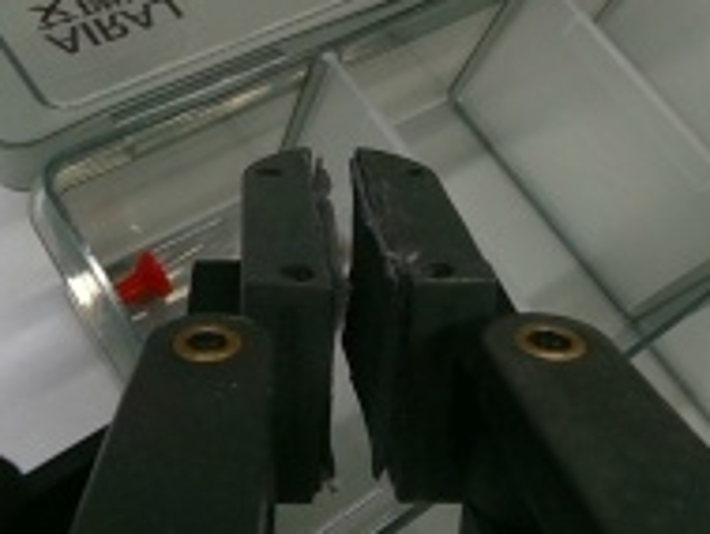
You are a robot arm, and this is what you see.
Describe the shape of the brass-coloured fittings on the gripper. They are round rings with a dark hole in the middle.
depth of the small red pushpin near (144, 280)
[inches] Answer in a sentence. The small red pushpin near (144, 280) sits 5.6 inches from the camera.
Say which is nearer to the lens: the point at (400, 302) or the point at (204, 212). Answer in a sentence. Comparing the point at (400, 302) with the point at (204, 212), the nearer to the camera is the point at (400, 302).
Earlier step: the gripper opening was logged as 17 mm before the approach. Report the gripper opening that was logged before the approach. The gripper opening was logged as 17 mm.
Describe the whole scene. A dark two-fingered gripper with brass-coloured rings reaches over a clear plastic container split into compartments. A small red object sits in the compartment on the left, while the other visible compartments look empty. A lid with dark lettering is at the upper left, and a white surface shows at the left edge.
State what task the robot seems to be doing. The gripper seems to be picking up or putting away a small item in a container with compartments.
